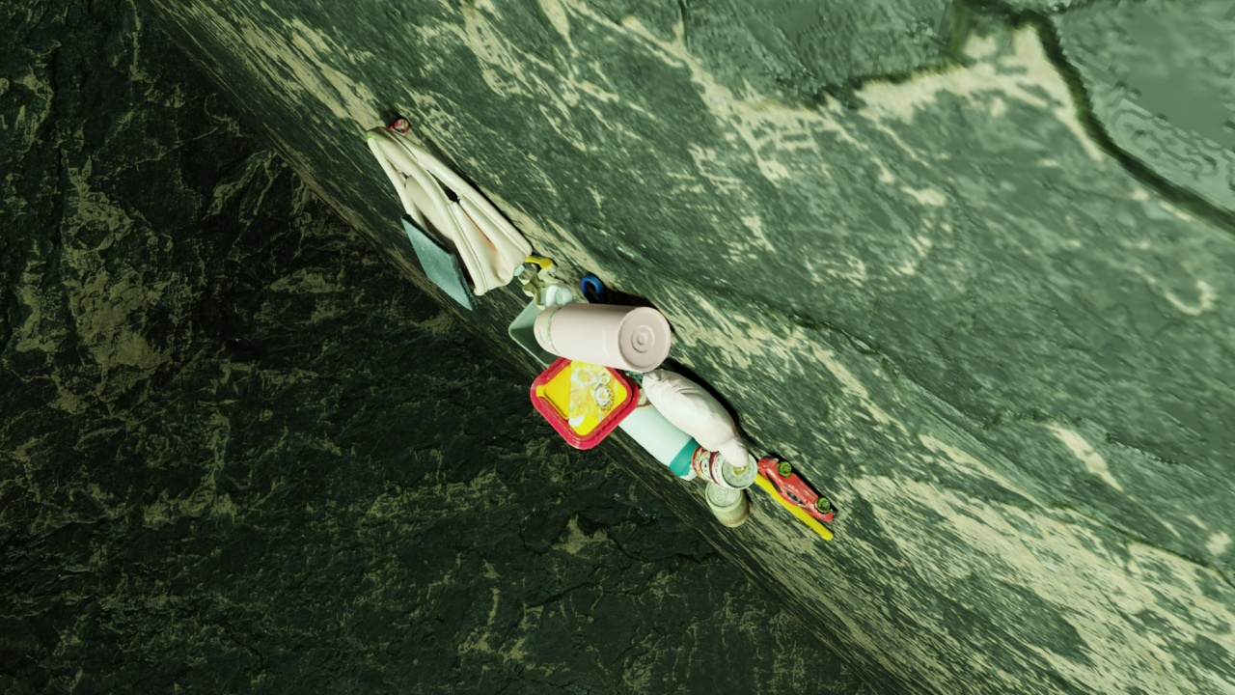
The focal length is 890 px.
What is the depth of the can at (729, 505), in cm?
142.1
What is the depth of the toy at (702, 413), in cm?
102.9
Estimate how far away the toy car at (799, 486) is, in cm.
101.8
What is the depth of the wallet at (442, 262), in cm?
110.9
